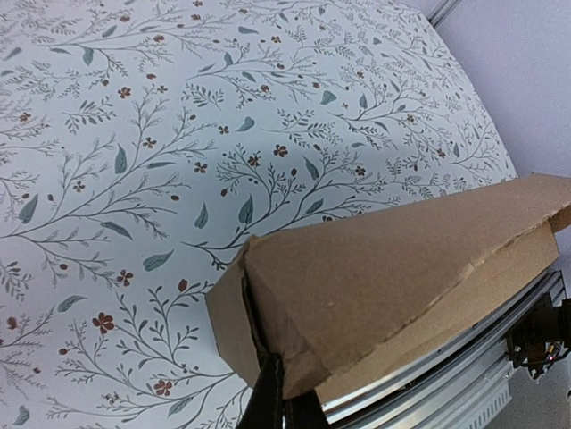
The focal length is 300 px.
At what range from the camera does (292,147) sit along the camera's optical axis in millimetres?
348

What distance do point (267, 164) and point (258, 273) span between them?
0.806 ft

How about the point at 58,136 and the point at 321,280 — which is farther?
the point at 58,136

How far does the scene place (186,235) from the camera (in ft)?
0.907

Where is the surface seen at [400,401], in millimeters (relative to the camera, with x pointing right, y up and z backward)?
(135, -220, -285)

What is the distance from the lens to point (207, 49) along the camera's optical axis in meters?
0.362

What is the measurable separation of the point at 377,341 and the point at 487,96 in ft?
2.637

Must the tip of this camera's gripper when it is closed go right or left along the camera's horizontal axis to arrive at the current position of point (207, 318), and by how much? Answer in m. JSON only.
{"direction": "left", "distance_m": 0.068}

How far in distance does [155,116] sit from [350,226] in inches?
11.05

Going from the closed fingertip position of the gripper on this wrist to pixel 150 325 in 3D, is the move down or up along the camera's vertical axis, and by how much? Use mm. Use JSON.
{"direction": "down", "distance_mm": 49}

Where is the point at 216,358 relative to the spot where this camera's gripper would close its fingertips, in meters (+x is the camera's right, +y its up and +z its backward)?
(-0.060, -0.080, -0.154)

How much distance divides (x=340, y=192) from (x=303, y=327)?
0.288 m

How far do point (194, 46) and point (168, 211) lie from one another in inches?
9.28

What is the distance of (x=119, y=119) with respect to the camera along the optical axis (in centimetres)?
29.2

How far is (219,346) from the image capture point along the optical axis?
227 millimetres

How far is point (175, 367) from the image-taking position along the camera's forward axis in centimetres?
23.2

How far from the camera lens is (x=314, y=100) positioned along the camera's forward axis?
0.386m

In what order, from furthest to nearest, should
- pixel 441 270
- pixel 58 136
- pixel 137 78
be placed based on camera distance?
1. pixel 137 78
2. pixel 58 136
3. pixel 441 270

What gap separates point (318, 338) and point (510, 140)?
767 millimetres

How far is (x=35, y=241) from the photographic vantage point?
0.733ft

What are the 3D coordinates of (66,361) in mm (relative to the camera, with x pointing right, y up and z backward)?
(-192, -134, -200)

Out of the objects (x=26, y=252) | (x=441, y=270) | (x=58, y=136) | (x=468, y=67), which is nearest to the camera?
(x=441, y=270)

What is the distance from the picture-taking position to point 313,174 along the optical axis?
0.345 m

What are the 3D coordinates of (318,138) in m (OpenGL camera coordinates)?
(0.045, 0.087, -0.365)

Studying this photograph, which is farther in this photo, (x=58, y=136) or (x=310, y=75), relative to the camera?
(x=310, y=75)

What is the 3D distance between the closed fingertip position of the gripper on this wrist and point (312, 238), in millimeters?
46

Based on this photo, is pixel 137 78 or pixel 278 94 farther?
pixel 278 94
